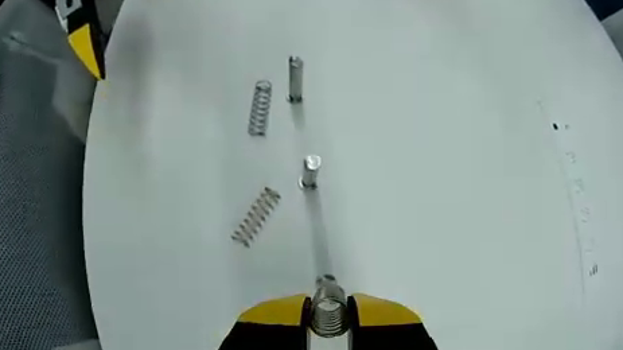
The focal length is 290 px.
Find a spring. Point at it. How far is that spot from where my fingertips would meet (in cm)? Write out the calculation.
Where the fingertips would meet: at (327, 305), depth ≈ 12.5 cm
Spring: at (264, 203), depth ≈ 23.1 cm
Ahead = object depth - fingertip depth = 23.1 - 12.5 = 10.6 cm
Right of the fingertips ≈ -4.9 cm
Down from the fingertips ≈ -3.8 cm
Distance = √(ahead² + right² + down²) = √(10.6² + (-4.9)² + (-3.8)²) = 12.3 cm
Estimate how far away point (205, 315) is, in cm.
20.0
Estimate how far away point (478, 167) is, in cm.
25.8
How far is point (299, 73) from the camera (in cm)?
21.7
